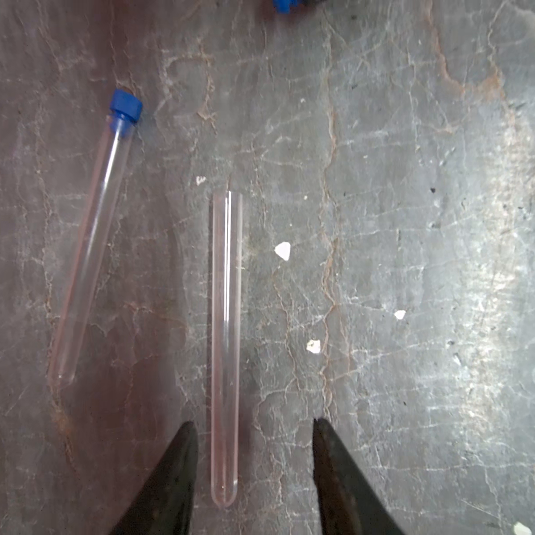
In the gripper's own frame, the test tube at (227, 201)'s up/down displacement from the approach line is 4.4 centimeters up.
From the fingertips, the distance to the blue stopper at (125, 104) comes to 16.8 centimeters.
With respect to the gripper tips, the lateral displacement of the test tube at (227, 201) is 1.6 centimeters left.
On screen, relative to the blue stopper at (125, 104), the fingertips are lower.
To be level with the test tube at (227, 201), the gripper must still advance 9.5 centimeters.
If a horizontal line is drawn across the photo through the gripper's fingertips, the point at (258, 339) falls above it.
